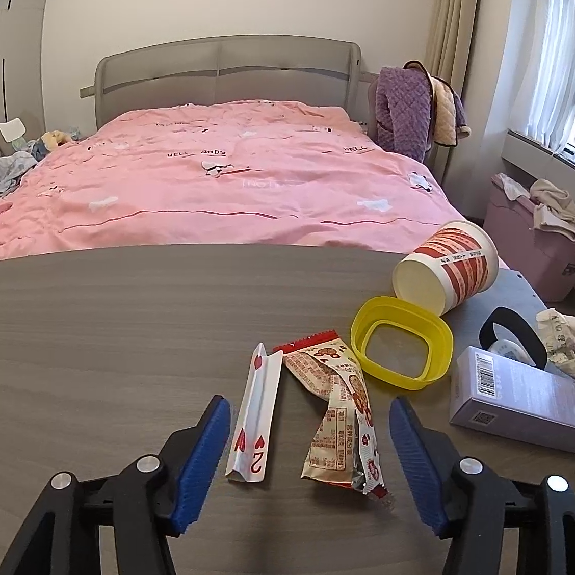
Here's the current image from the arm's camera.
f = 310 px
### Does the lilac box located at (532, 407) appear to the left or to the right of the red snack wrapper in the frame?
Right.

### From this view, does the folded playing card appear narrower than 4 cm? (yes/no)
Yes.

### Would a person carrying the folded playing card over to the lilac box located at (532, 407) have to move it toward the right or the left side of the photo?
Right.

